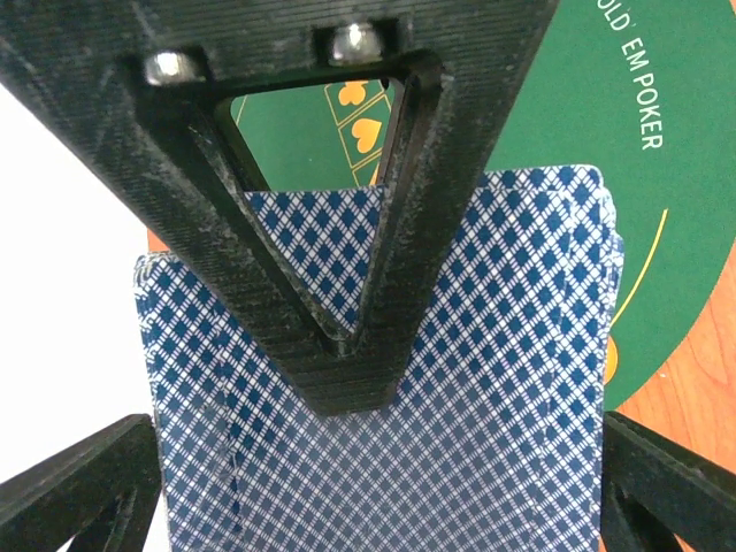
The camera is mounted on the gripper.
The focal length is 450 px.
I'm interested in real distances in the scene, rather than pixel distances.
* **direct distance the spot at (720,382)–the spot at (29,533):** 31.6 cm
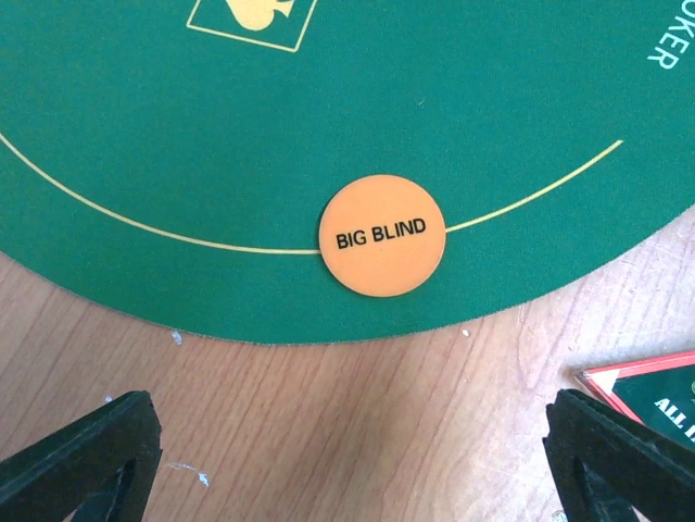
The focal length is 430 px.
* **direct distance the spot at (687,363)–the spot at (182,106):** 22.3 cm
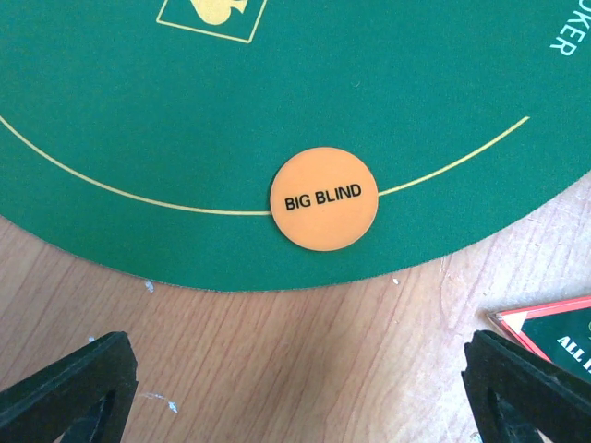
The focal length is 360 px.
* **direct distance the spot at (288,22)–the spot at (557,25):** 13.4 cm
